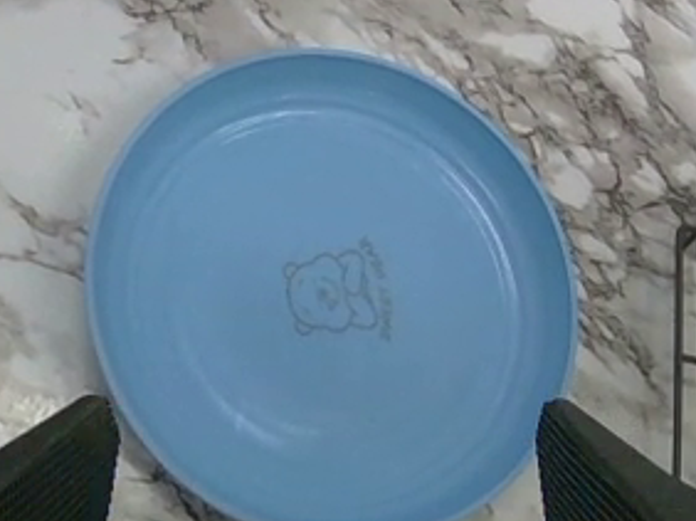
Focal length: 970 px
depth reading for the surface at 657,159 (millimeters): 475
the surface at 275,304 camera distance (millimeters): 386
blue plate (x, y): 331,292
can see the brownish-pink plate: false
